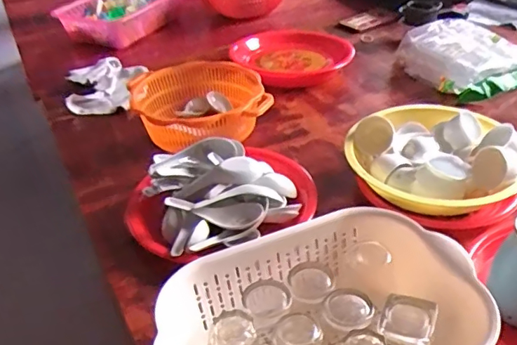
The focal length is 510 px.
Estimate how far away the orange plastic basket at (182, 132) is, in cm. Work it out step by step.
Opposite edges: (136, 114), (270, 94)
True size ≈ 24.5 cm
Size in pixels = √((270 − 136)² + (114 − 94)²) = 135 px
Depth = focal length × true size ÷ size in pixels = 510 × 24.5 ÷ 135 = 92.6 cm
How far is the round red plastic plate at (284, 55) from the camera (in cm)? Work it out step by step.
Opposite edges: (228, 57), (354, 57)
True size ≈ 27.9 cm
Size in pixels = 354 − 228 = 126 px
Depth = focal length × true size ÷ size in pixels = 510 × 27.9 ÷ 126 = 112.9 cm
